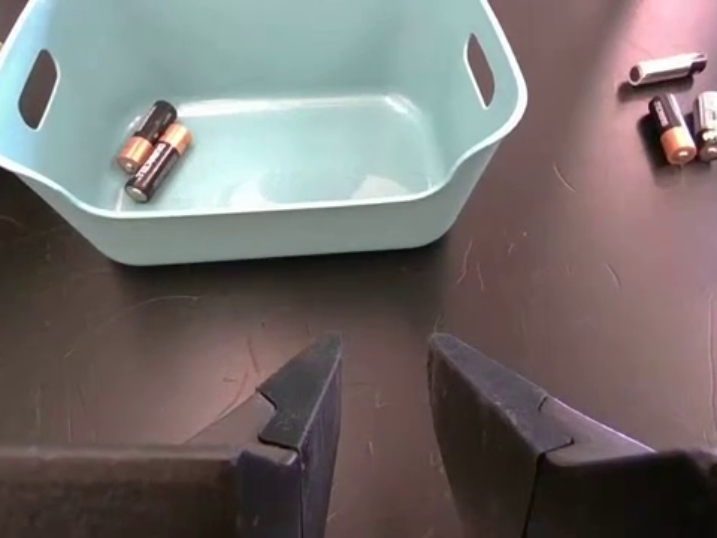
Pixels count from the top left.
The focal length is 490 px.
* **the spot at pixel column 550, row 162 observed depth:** 28 centimeters
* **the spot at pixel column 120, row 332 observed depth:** 21 centimeters
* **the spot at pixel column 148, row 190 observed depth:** 24 centimeters
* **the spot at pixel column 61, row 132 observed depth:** 22 centimeters
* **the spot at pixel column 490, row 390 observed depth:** 8 centimeters
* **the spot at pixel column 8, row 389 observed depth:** 19 centimeters
